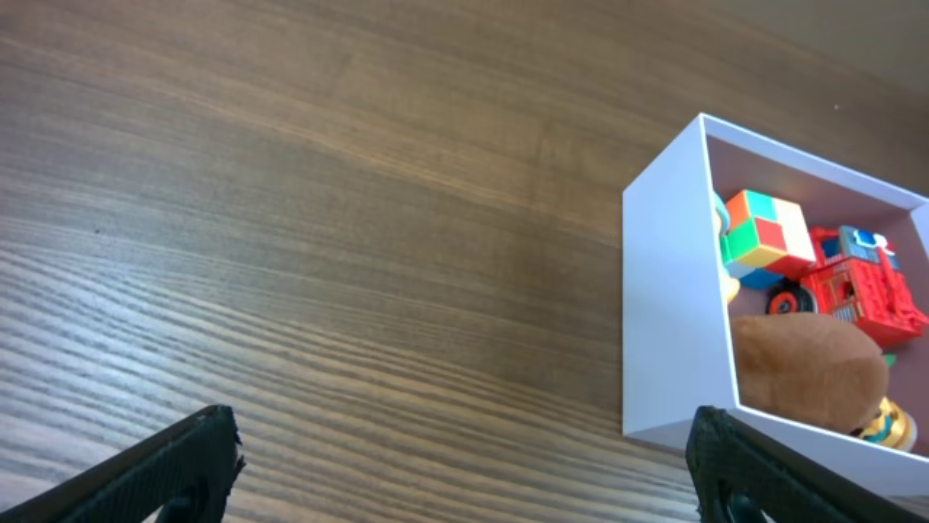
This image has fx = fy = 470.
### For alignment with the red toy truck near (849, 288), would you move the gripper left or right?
Should be right.

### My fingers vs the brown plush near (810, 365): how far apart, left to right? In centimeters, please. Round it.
About 19 cm right, I think.

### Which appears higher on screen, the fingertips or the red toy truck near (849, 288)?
The red toy truck near (849, 288) is higher in the picture.

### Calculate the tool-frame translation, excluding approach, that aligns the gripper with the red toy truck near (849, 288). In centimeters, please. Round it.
Go 26 cm right and 8 cm down.

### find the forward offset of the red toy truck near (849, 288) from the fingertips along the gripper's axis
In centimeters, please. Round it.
21 cm ahead.

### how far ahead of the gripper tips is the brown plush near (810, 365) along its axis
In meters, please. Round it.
Around 0.14 m to go.

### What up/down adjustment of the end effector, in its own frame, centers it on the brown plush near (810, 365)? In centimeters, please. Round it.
You'd move 9 cm down.

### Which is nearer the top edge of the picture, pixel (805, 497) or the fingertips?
The fingertips are closer to the top edge than pixel (805, 497).

